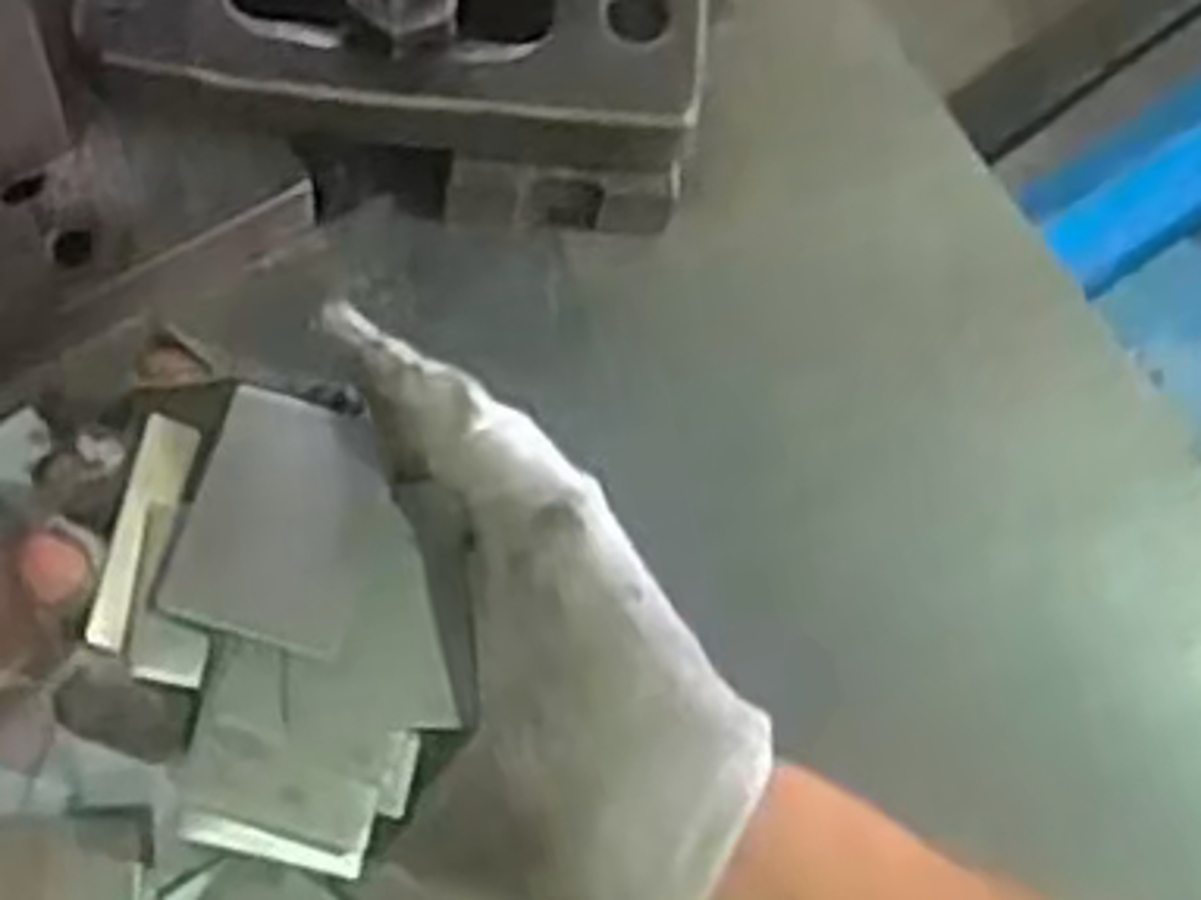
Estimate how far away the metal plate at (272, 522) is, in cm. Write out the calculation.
Edge pixels: (322, 406), (245, 638)
Real size ≈ 4.6 cm
Size in the image = √((322 - 245)² + (638 - 406)²) = 244 px
Focal length ≈ 1890 px
Distance = focal length × real size / size in the image = 1890 × 4.6 / 244 = 35.6 cm
